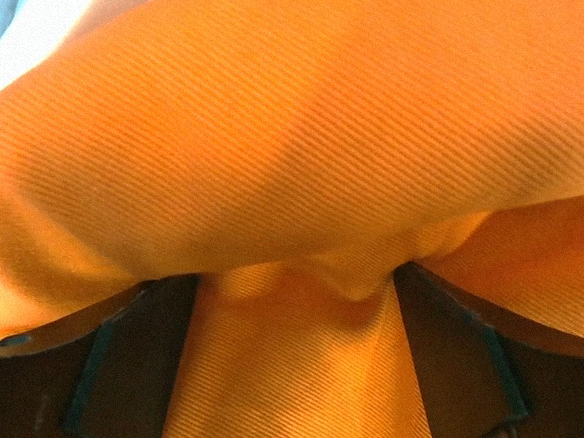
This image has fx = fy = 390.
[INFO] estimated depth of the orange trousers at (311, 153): 82 millimetres
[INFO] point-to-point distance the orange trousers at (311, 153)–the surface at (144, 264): 51 millimetres
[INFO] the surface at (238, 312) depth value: 135 millimetres
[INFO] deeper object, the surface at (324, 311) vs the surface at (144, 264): the surface at (324, 311)
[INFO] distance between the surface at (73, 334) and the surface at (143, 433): 42 millimetres
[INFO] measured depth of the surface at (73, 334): 78 millimetres
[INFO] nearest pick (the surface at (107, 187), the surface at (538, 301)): the surface at (107, 187)
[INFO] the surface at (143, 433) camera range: 104 millimetres
